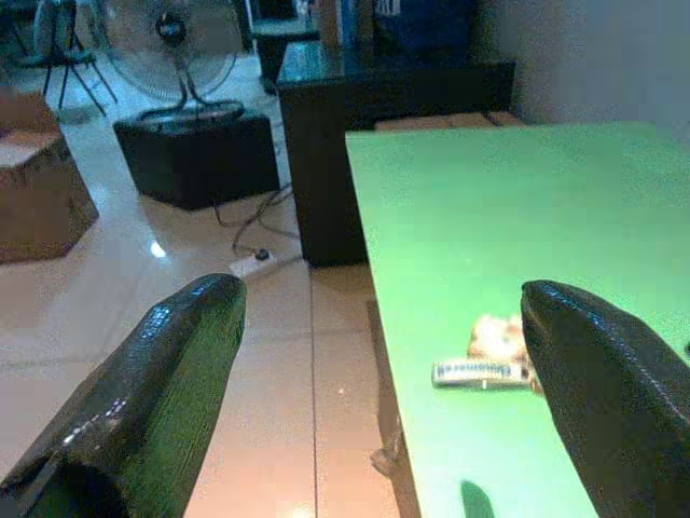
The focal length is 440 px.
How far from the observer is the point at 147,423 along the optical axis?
0.060m

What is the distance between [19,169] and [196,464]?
4.674 feet

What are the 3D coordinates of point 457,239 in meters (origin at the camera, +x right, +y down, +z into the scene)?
(0.104, -0.022, 0.413)

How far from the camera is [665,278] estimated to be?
362mm

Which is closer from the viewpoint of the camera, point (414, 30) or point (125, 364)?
point (125, 364)

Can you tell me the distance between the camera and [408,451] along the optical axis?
0.815ft

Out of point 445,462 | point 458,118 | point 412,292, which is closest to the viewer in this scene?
point 445,462

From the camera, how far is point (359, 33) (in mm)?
1164

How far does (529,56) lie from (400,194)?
60.7 centimetres

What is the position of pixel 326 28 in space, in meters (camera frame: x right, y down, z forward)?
(-0.061, -0.636, 1.172)

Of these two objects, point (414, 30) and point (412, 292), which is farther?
point (414, 30)

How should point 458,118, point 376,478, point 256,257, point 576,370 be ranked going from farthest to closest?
1. point 256,257
2. point 458,118
3. point 376,478
4. point 576,370

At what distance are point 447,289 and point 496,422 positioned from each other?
0.120 meters

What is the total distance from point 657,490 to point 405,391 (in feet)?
0.741

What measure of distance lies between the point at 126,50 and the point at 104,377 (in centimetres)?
151.3

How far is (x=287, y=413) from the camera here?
86.1 cm

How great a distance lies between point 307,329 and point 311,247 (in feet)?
0.751

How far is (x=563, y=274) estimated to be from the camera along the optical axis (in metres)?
0.369

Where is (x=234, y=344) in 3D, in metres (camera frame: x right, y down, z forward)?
(-0.025, 0.018, 0.096)

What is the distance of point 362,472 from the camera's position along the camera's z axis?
770 millimetres

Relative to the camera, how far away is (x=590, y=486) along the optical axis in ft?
0.248

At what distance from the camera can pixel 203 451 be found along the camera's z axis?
0.079 meters

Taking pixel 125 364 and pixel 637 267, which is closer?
pixel 125 364
